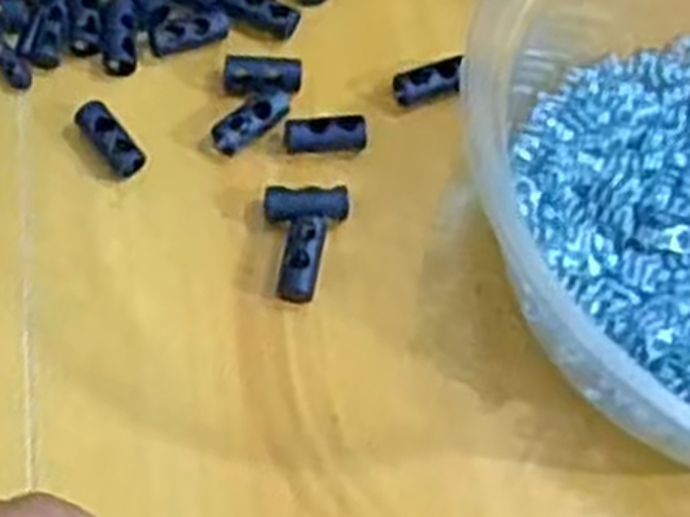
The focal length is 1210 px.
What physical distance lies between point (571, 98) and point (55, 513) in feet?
0.509

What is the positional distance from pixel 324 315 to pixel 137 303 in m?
0.040

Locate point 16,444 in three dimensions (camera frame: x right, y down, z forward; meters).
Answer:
(-0.066, 0.037, 0.238)

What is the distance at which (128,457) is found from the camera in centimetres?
24.2

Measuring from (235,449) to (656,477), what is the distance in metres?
0.086

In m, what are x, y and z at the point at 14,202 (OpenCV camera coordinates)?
(-0.073, -0.012, 0.262)

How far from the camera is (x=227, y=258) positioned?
26.3cm

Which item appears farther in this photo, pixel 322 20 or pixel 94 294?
pixel 322 20

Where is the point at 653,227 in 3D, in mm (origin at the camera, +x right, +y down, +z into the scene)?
(63, -7, 257)

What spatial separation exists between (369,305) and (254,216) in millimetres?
32

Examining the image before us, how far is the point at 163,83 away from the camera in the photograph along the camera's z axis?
0.279m

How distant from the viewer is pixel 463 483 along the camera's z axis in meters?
0.249

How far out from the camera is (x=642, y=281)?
0.819ft

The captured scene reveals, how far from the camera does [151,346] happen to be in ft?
0.828

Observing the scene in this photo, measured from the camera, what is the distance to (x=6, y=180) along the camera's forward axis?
0.864 feet

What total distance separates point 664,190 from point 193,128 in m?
0.104

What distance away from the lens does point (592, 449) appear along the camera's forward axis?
25.4 centimetres

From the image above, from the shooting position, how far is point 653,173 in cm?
26.4
